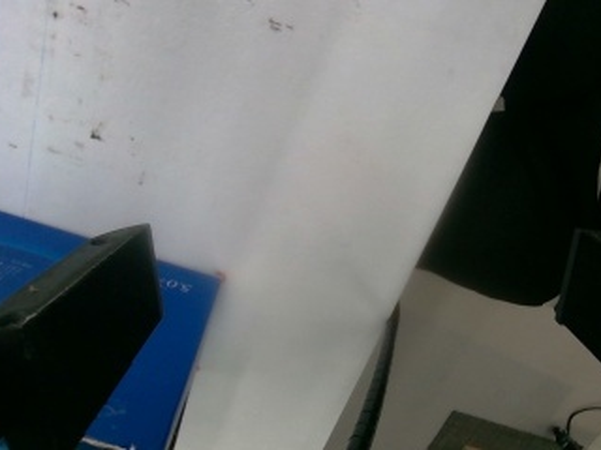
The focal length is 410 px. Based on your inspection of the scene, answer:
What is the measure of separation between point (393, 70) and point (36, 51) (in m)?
0.23

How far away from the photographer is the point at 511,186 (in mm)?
412

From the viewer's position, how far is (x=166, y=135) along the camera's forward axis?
0.29 meters

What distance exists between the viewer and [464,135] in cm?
29.1

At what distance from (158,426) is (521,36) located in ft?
1.04

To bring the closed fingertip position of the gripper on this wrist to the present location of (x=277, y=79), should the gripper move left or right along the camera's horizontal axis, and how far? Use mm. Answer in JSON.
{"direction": "left", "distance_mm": 30}

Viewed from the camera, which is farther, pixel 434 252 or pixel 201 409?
pixel 434 252

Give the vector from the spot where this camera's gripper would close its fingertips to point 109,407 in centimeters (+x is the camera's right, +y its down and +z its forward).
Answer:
(-10.2, 7.8, 7.7)

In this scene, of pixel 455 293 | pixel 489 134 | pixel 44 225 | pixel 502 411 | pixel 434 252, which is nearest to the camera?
pixel 44 225

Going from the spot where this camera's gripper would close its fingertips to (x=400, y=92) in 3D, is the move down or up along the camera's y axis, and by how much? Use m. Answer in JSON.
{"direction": "up", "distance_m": 0.099}

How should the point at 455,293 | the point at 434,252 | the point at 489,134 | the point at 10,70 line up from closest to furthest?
the point at 10,70
the point at 489,134
the point at 434,252
the point at 455,293

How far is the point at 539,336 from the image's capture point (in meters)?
1.11

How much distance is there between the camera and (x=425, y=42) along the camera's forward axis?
0.879 ft

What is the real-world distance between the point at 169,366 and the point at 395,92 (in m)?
0.23

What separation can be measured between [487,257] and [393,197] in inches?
8.63

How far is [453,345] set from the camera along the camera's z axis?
1.12 m

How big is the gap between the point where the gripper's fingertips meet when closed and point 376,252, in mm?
216

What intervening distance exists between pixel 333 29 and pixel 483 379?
1.19m

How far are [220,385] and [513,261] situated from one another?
343 mm

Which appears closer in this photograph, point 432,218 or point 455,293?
point 432,218

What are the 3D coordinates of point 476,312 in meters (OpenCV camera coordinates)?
(0.475, 0.236, 1.076)

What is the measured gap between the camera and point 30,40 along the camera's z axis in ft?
0.86

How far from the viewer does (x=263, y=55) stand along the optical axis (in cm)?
26.9

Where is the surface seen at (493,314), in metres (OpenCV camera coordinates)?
(0.523, 0.242, 1.078)

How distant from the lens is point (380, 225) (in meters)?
0.31

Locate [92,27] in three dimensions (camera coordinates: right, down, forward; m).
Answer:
(-0.131, -0.126, 0.261)

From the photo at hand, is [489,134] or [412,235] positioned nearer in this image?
[412,235]
